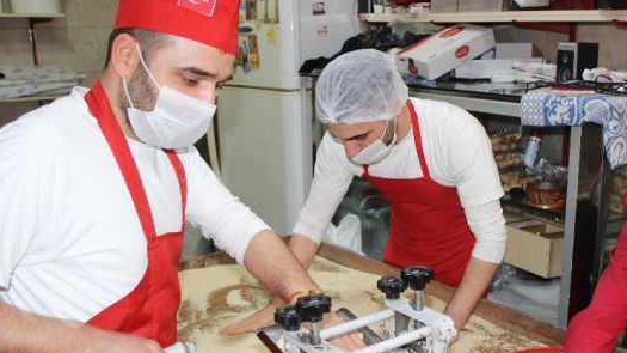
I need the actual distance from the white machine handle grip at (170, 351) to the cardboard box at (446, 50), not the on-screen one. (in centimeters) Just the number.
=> 193.8
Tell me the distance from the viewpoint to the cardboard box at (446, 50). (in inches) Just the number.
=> 128.3
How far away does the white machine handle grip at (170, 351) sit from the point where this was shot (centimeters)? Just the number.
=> 153.9
